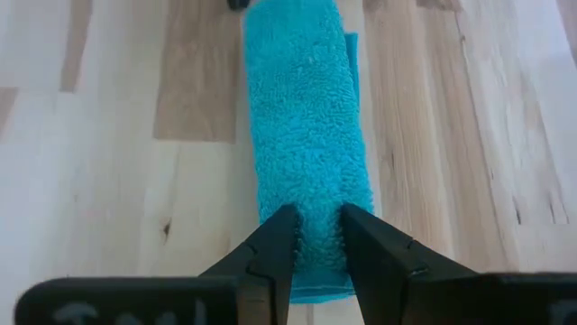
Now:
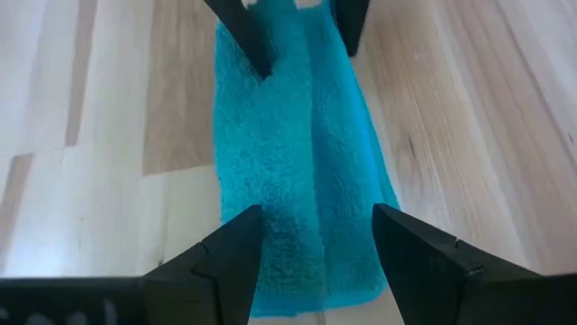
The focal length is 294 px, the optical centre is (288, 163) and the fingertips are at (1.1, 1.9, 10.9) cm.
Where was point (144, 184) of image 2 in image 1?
[154, 147]
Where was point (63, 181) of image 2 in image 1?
[56, 127]
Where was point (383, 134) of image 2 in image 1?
[372, 146]
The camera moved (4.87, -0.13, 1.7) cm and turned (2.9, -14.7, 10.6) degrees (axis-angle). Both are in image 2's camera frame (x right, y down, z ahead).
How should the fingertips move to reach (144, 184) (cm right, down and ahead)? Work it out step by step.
Match in image 1: (154, 147)
Lens distortion: small
With the camera's turn undone = (154, 147) rotated by (-2.9, 14.7, -10.6) degrees = (238, 179)
Shift in x = 238 - 144 = 94 px
Pixels from centre = 238 - 288 = -50 px
Depth = (focal length * move right - pixels from centre * move ahead) / shift = (294 * 4.87 - (-50) * 1.7) / 94 = (1431.78 - (-85)) / 94 = 1516.78 / 94 = 16.1 cm
Right of the camera = (x - centre x) * depth / focal length = (144 - 288) * 16.1 / 294 = -7.9 cm
Down from the camera = (y - centre y) * depth / focal length = (184 - 163) * 16.1 / 294 = 1.2 cm
Offset = (right, down, depth) - fingertips = (-7.9, 1.2, 16.1) - (1.1, 1.9, 10.9) = (-9.0, -0.7, 5.2) cm
Is that point where the fingertips would close? no
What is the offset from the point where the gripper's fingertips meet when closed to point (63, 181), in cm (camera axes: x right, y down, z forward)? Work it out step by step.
Match in image 1: (56, 127)
Lens distortion: small
With the camera's turn undone = (56, 127) rotated by (-2.9, 14.7, -10.6) degrees = (159, 177)
Shift in x = 159 - 63 = 96 px
Pixels from centre = 159 - 288 = -129 px
Depth = (focal length * move right - pixels from centre * move ahead) / shift = (294 * 4.87 - (-129) * 1.7) / 96 = (1431.78 - (-219.3)) / 96 = 1651.08 / 96 = 17.2 cm
Right of the camera = (x - centre x) * depth / focal length = (63 - 288) * 17.2 / 294 = -13.2 cm
Down from the camera = (y - centre y) * depth / focal length = (181 - 163) * 17.2 / 294 = 1.1 cm
Offset = (right, down, depth) - fingertips = (-13.2, 1.1, 17.2) - (1.1, 1.9, 10.9) = (-14.3, -0.8, 6.3) cm
Is that point where the fingertips would close? no
